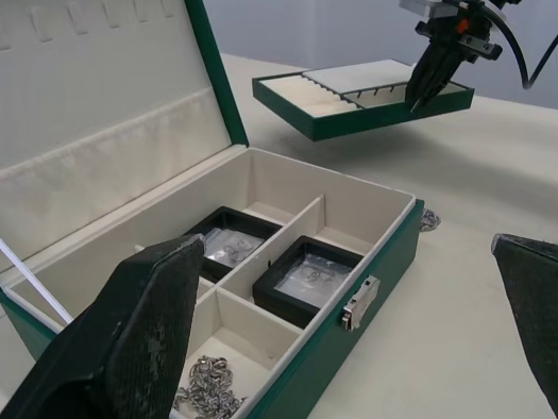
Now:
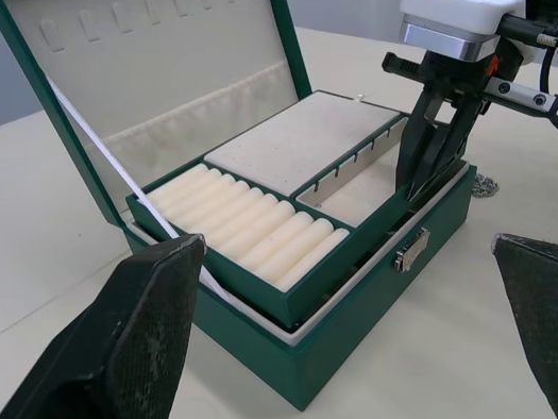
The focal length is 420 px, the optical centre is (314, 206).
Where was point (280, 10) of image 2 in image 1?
[202, 32]
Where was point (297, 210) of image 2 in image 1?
moved
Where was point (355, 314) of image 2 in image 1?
[299, 389]
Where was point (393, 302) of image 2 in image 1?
[342, 362]
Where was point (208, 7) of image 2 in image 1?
[116, 26]
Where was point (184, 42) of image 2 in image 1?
[85, 63]
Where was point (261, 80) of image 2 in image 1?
[183, 109]
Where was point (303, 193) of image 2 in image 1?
moved
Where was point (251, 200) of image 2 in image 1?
hidden
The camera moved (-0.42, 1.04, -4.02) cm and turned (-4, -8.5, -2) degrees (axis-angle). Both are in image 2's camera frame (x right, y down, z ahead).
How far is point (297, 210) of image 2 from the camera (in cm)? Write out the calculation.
Match in image 1: it moved, so can't triangulate
Estimated depth ≈ 26.7 cm
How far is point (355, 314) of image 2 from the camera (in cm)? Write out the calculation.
Match in image 1: (299, 389)
Lens distortion: small
Without the rotation = (299, 389) rotated by (4, 8.5, 2) degrees = (355, 356)
Shift in y = 356 - 314 = 42 px
Pixels from centre = 356 - 206 = 150 px
Depth = (focal length × move down - pixels from centre × move ahead) / shift = (420 × 1.04 - 150 × (-4.02)) / 42 = (436.8 - (-603)) / 42 = 1039.8 / 42 = 24.8 cm
